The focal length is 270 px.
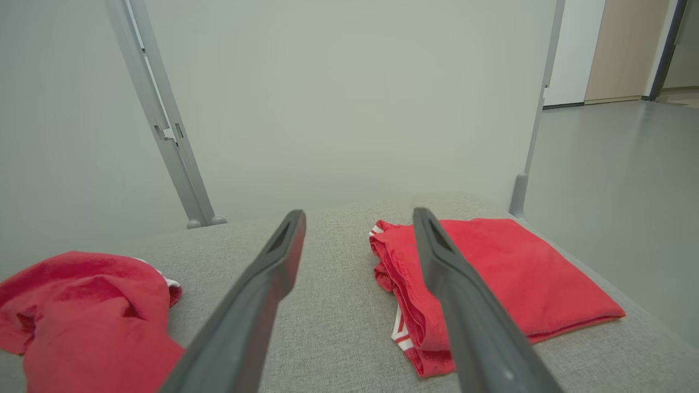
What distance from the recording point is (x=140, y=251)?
40.2 cm

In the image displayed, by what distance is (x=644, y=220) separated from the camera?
1.214 meters

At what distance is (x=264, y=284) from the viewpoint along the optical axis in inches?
3.00

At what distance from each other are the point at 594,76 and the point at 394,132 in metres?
4.060

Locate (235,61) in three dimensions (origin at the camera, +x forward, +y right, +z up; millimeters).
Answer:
(617, -262, 310)

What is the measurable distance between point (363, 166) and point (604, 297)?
592mm

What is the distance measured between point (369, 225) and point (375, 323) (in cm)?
17.7

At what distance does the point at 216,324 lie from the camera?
0.062 metres

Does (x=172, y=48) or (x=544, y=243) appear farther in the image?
(x=172, y=48)

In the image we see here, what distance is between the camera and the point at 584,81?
325.0 cm

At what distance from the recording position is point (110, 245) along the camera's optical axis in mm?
438

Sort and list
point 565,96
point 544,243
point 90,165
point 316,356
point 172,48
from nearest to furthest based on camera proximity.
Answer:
point 316,356 → point 544,243 → point 172,48 → point 90,165 → point 565,96

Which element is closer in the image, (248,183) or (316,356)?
(316,356)

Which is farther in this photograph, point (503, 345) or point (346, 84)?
point (346, 84)

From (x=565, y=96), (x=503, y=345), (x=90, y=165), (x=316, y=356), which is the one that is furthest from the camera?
(x=565, y=96)

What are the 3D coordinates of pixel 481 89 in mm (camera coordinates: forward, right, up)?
(736, 365, 294)

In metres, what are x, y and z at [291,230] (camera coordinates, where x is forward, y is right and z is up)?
(0.098, -0.021, -0.012)

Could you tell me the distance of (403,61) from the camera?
2.216 ft

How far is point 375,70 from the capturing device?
673mm

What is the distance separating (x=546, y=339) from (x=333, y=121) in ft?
2.017

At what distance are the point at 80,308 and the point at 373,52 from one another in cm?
68.8

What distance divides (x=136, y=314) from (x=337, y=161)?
58.4 centimetres

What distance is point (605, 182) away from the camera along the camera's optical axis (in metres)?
1.615
